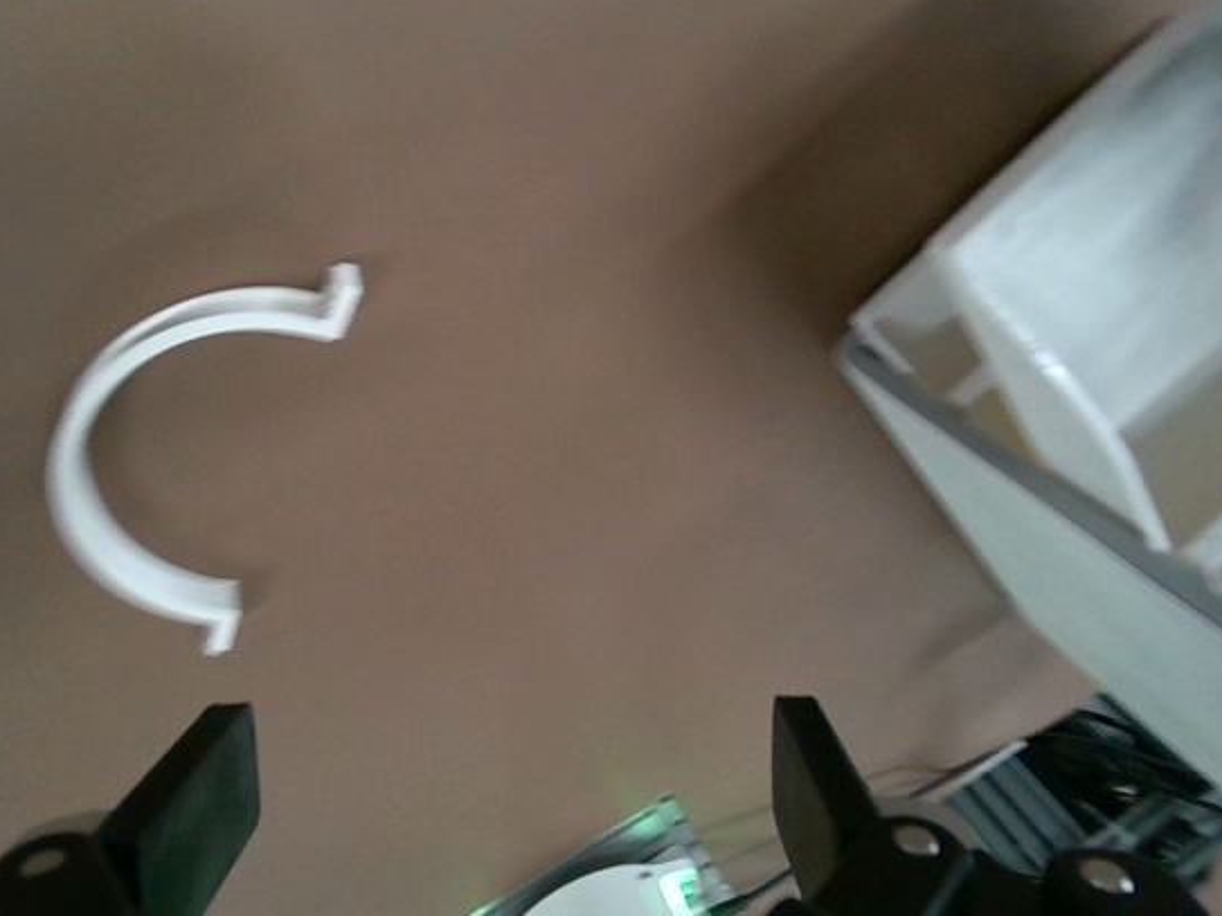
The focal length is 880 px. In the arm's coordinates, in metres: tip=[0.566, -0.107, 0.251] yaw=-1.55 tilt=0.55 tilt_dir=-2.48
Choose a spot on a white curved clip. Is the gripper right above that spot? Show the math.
White curved clip: at (75, 464)
Where the gripper would land: (340, 256)
Error right in the picture: about -0.121 m
Error up in the picture: about -0.069 m
Picture right, in the arm's axes = (cos(yaw), sin(yaw)) = (cos(-1.55), sin(-1.55)) = (0.021, -1.000)
Picture up, in the arm's axes = (-sin(yaw), cos(yaw)) = (1.000, 0.021)
Move = error right * picture right + error up * picture up = -0.121 * (0.021, -1.000) + (-0.069) * (1.000, 0.021) = (-0.072, 0.120) m
Goal = tip + move = (0.566, -0.107) + (-0.072, 0.120) = (0.494, 0.013) m
Length of the move = sqrt((-0.072)^2 + 0.120^2) = 0.140 m
Lined up (within 0.02 m)? 0.140 >= 0.02, so no
